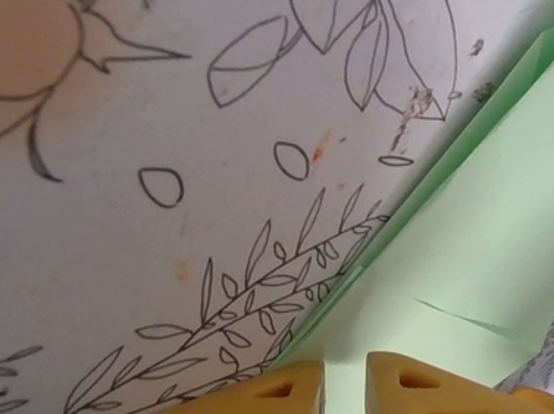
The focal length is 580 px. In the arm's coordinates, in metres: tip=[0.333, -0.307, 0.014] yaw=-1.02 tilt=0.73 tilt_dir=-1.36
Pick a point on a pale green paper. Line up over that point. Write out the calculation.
Pale green paper: at (493, 251)
Going straight down, the gripper lands at: (329, 368)
Gap right in the image ≈ 0.042 m
Gap up in the image ≈ -0.002 m
Image right, in the arm's axes = (cos(yaw), sin(yaw)) = (cos(-1.02), sin(-1.02)) = (0.523, -0.852)
Image up, in the arm's axes = (-sin(yaw), cos(yaw)) = (0.852, 0.523)
Move = gap right × image right + gap up × image up = 0.042 × (0.523, -0.852) + (-0.002) × (0.852, 0.523) = (0.020, -0.037) m
Goal = tip + move = (0.333, -0.307) + (0.020, -0.037) = (0.353, -0.344) m
Length of the move = √(0.020² + (-0.037)²) = 0.042 m
Lined up already (within 0.02 m)? 0.042 ≥ 0.02, so no
